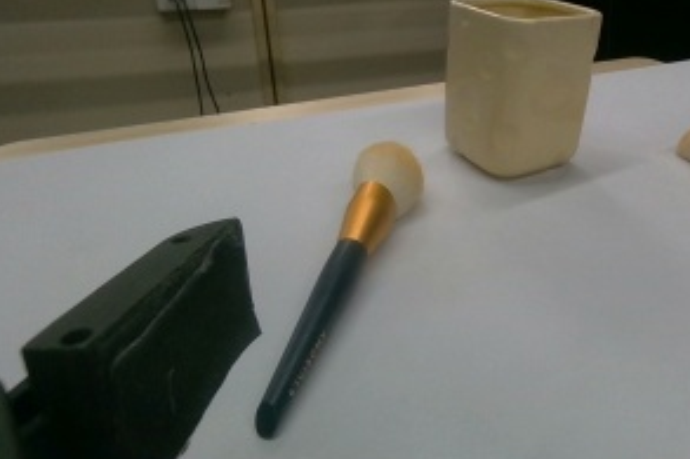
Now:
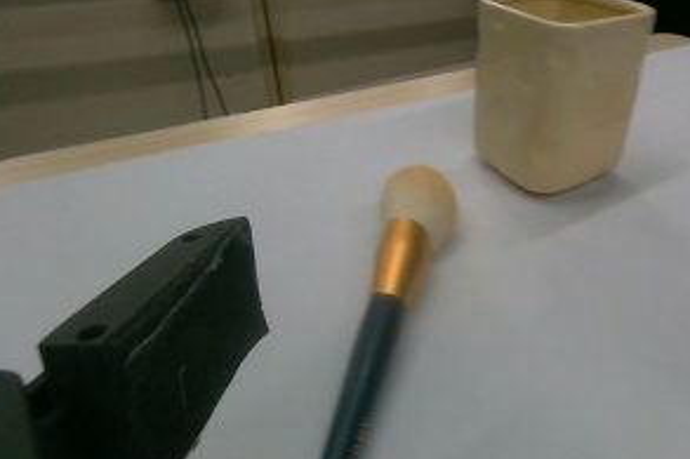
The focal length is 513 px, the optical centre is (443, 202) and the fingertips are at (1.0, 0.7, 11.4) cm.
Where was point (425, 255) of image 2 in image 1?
[389, 214]
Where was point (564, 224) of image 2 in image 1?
[522, 202]
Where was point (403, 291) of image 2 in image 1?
[367, 241]
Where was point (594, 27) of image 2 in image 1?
[546, 23]
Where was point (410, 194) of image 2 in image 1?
[380, 162]
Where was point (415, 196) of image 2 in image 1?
[384, 165]
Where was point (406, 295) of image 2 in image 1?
[369, 244]
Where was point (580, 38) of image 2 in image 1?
[533, 33]
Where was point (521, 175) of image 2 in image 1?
[484, 159]
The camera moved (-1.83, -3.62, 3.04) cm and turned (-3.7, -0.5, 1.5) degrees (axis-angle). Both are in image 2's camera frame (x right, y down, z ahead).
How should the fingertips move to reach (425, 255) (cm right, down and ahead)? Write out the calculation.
Same point in image 1: (389, 214)
Lens distortion: small
With the camera's turn undone = (389, 214) rotated by (3.7, 0.5, -1.5) degrees = (393, 182)
Shift in y = 182 - 255 = -73 px
Pixels from centre = 182 - 202 = -20 px
Depth = (focal length * move down - pixels from centre * move ahead) / shift = (513 * (-3.62) - (-20) * 3.04) / (-73) = (-1857.06 - (-60.8)) / (-73) = -1796.26 / (-73) = 24.6 cm
Right of the camera = (x - centre x) * depth / focal length = (425 - 443) * 24.6 / 513 = -0.9 cm
Down from the camera = (y - centre y) * depth / focal length = (255 - 202) * 24.6 / 513 = 2.5 cm
From the fingertips = (right, down, depth) - fingertips = (-0.9, 2.5, 24.6) - (1.0, 0.7, 11.4) = (-1.9, 1.8, 13.2) cm
Is that point where the fingertips would close? no
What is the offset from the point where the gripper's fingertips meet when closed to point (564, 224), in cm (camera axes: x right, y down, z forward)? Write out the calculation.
Same point in image 1: (522, 202)
Lens distortion: small
With the camera's turn undone = (522, 202) rotated by (3.7, 0.5, -1.5) degrees = (526, 167)
Shift in y = 167 - 224 = -57 px
Pixels from centre = 167 - 202 = -35 px
Depth = (focal length * move down - pixels from centre * move ahead) / shift = (513 * (-3.62) - (-35) * 3.04) / (-57) = (-1857.06 - (-106.4)) / (-57) = -1750.66 / (-57) = 30.7 cm
Right of the camera = (x - centre x) * depth / focal length = (564 - 443) * 30.7 / 513 = 7.2 cm
Down from the camera = (y - centre y) * depth / focal length = (224 - 202) * 30.7 / 513 = 1.3 cm
From the fingertips = (right, down, depth) - fingertips = (7.2, 1.3, 30.7) - (1.0, 0.7, 11.4) = (6.2, 0.6, 19.3) cm
Is that point where the fingertips would close? no
